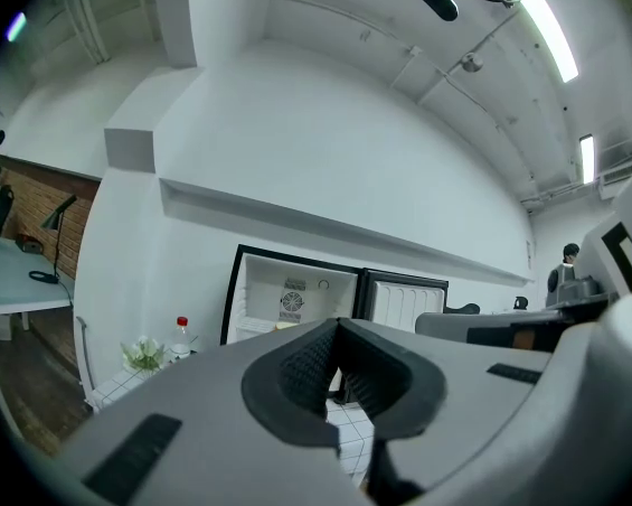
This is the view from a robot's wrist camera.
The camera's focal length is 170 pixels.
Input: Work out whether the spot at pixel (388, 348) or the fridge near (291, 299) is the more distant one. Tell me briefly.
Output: The fridge near (291, 299), it's more distant.
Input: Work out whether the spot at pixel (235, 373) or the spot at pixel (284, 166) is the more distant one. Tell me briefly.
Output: The spot at pixel (284, 166), it's more distant.
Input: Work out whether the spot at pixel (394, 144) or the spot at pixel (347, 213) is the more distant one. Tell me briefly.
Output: The spot at pixel (394, 144), it's more distant.
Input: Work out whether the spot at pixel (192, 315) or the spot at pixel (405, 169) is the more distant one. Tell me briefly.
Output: The spot at pixel (405, 169), it's more distant.
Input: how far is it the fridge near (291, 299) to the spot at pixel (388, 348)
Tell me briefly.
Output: Around 66 cm, point to point.
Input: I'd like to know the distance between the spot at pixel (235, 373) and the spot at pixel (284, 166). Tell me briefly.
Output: About 87 cm, straight-line.
